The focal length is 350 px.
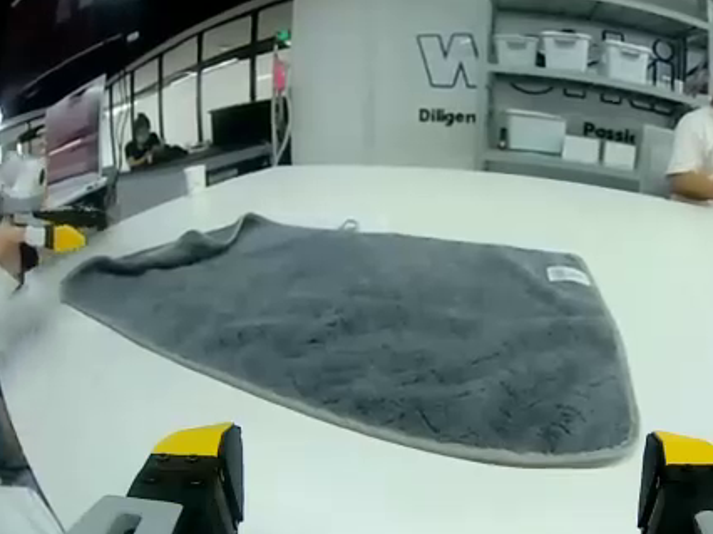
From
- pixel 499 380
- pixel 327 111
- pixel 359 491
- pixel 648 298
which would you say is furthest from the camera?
pixel 327 111

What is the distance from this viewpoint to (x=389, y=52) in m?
2.500

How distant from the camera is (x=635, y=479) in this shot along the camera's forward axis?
128 millimetres

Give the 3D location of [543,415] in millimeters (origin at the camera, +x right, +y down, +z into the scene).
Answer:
(114, 96, 186)

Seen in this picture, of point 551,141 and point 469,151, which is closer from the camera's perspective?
point 551,141

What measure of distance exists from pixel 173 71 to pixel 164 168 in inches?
124.44

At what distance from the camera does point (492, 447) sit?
0.572ft

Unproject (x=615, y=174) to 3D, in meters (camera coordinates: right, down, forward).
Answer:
(1.523, -0.579, 1.663)

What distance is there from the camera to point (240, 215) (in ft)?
2.357

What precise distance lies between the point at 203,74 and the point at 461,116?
11.670 feet

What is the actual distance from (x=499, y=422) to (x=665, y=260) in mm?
438

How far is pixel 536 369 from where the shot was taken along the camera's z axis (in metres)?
0.227

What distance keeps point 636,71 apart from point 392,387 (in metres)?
2.257

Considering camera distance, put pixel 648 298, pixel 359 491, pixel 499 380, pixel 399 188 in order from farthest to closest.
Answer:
pixel 399 188 > pixel 648 298 > pixel 499 380 > pixel 359 491

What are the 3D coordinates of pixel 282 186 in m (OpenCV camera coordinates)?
(-0.217, -0.225, 0.975)

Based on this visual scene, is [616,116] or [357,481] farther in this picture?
[616,116]

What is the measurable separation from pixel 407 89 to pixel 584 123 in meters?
1.418

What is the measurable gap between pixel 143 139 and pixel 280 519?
3.355 meters

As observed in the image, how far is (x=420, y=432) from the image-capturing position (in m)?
0.196

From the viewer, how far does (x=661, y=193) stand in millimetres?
1058

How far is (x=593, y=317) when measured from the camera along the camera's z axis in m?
0.276

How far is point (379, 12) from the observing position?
7.775ft
